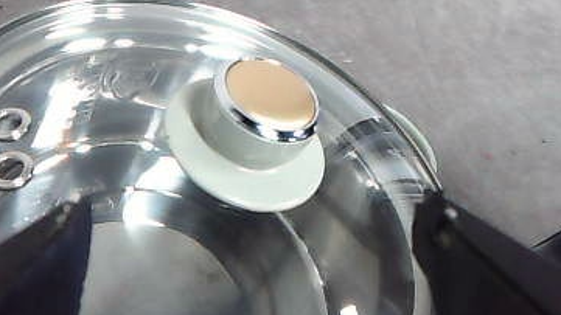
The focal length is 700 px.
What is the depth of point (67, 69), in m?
0.326
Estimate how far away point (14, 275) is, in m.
0.097
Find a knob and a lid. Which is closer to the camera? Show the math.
Knob: pixel (260, 110), depth ≈ 25.6 cm
Lid: pixel (168, 214), depth ≈ 40.7 cm
Depths: 25.6 < 40.7
Answer: knob
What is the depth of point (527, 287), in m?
0.091
